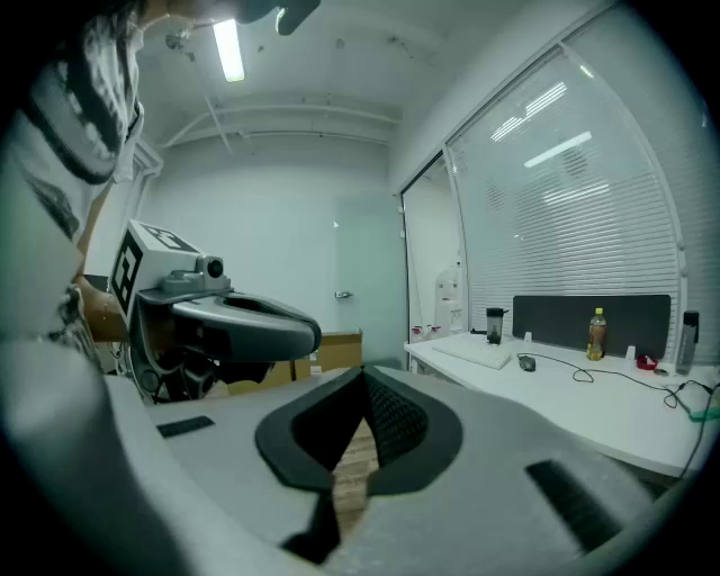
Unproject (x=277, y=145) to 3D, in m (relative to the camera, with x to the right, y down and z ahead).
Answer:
(-1.259, -2.082, 1.962)

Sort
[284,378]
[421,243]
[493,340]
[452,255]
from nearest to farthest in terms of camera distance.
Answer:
[493,340] < [284,378] < [452,255] < [421,243]

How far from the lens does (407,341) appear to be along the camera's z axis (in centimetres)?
219.0

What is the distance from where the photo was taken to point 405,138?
1891 millimetres

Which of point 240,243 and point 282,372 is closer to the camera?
point 282,372

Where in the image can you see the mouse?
(527,363)

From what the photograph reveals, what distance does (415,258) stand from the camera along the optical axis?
2202 millimetres

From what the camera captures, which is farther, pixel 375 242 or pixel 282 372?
pixel 375 242

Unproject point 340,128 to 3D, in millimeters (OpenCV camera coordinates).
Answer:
(-324, -2394, 2051)

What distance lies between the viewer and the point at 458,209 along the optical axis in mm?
1195

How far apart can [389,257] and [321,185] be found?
137.6cm

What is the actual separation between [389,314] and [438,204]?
1.554m

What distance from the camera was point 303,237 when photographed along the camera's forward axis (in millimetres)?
2038

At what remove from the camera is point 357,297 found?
2.139 meters

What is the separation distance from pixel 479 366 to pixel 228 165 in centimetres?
341.8

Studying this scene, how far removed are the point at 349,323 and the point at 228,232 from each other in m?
1.966

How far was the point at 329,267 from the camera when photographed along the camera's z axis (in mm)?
2096

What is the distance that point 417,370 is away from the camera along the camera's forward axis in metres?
0.830
